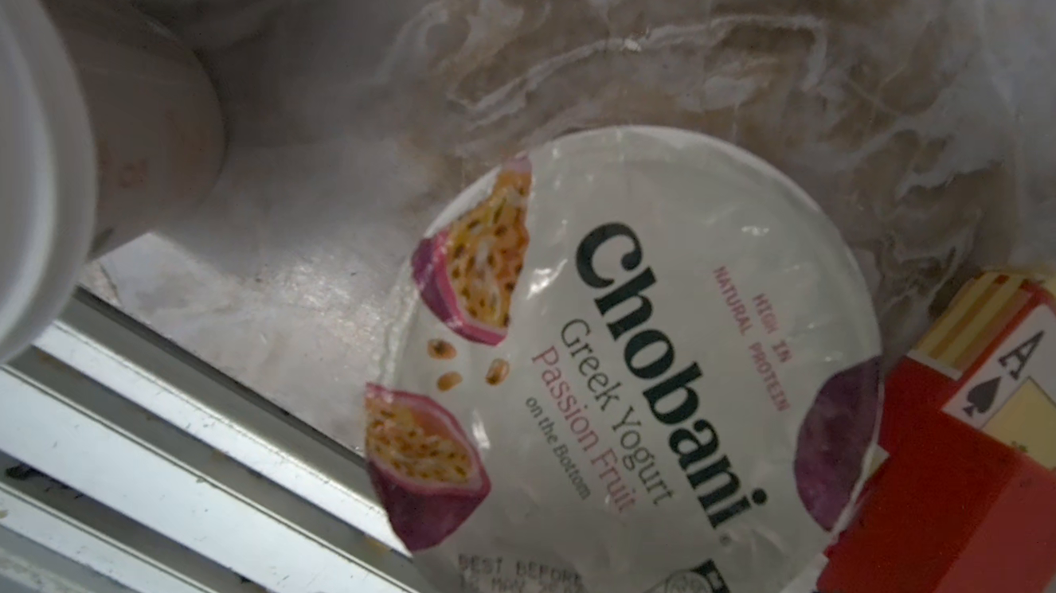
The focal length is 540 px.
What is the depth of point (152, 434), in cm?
14.7
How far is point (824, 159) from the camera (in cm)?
15.0
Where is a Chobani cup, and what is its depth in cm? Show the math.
Position in the image: (620, 400)
Opposite edges: (367, 390), (879, 390)
Size in pixels = 879 − 367 = 512 px
Actual size ≈ 9.3 cm
Distance from the camera = focal length × actual size ÷ size in pixels = 540 × 9.3 ÷ 512 = 9.8 cm
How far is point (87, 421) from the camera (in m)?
0.14
